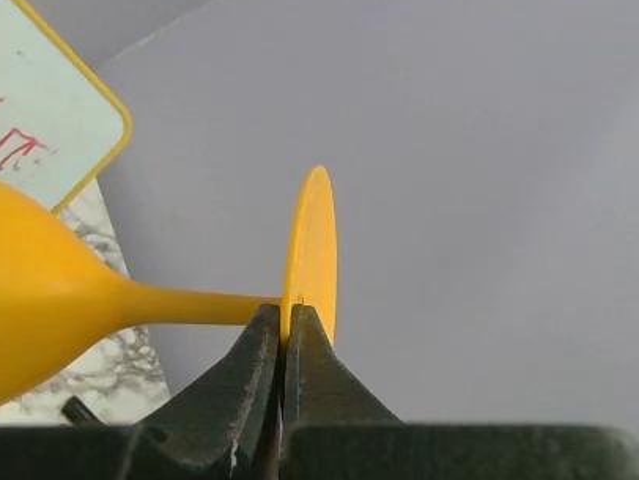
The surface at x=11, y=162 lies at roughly 19 in from the camera.
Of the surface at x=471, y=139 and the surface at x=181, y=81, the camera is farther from the surface at x=181, y=81.
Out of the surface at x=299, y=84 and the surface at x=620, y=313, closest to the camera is the surface at x=620, y=313.
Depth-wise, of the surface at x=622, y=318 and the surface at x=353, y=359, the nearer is the surface at x=622, y=318.
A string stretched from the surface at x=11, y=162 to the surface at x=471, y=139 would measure 20 in.
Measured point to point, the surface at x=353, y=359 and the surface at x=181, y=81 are 18 in apart.
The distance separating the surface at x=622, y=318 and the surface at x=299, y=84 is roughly 19 in.
